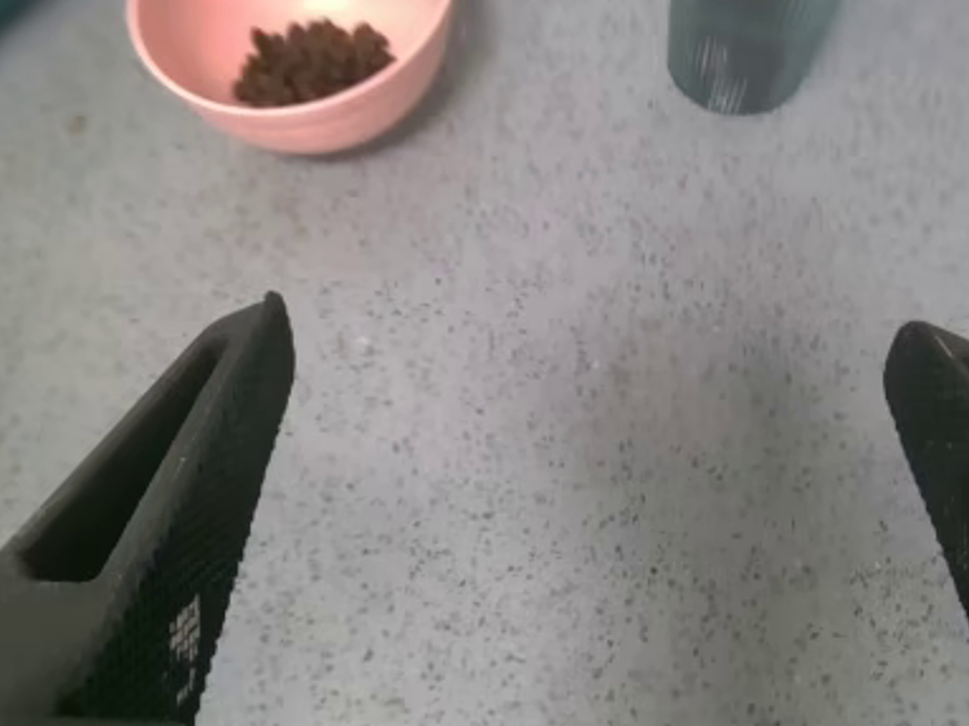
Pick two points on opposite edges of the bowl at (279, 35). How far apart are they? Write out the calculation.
Real size ≈ 14.0 cm
Edges: (130, 35), (446, 35)
Size in the image = 446 − 130 = 316 px
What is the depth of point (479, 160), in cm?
41.5
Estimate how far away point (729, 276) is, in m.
0.385
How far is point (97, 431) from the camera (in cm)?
37.5
